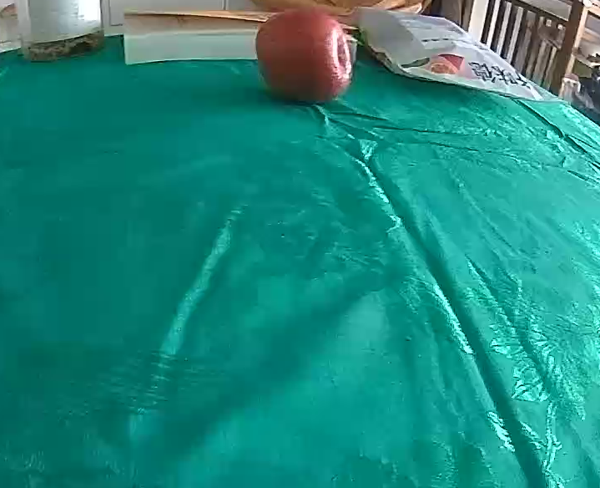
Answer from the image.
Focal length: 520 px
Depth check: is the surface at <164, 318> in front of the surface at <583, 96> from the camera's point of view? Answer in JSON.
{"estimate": true}
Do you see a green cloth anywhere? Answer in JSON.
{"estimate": true}
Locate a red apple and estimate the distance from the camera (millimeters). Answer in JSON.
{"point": [305, 53], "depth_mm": 316}
